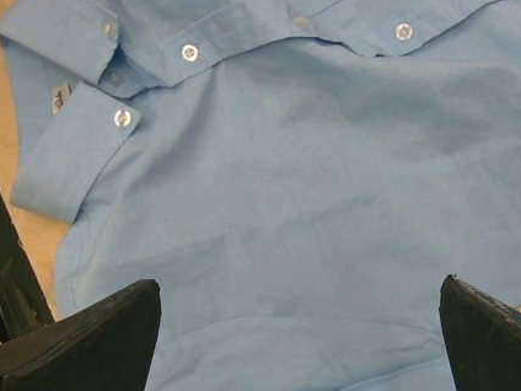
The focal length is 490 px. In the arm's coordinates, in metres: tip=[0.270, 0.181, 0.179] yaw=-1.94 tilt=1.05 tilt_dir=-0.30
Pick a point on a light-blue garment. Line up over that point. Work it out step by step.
Light-blue garment: pixel (315, 122)
Going straight down, the gripper lands at: (329, 301)
Offset right in the picture ~ -0.009 m
Offset up in the picture ~ 0.117 m
Picture right, in the arm's axes = (cos(yaw), sin(yaw)) = (cos(-1.94), sin(-1.94)) = (-0.361, -0.933)
Picture up, in the arm's axes = (-sin(yaw), cos(yaw)) = (0.933, -0.361)
Move = offset right * picture right + offset up * picture up = -0.009 * (-0.361, -0.933) + 0.117 * (0.933, -0.361) = (0.112, -0.034) m
Target = tip + move = (0.270, 0.181) + (0.112, -0.034) = (0.382, 0.147) m
Distance to move = sqrt(0.112**2 + (-0.034)**2) = 0.117 m
Lined up already (within 0.02 m)? 0.117 >= 0.02, so no
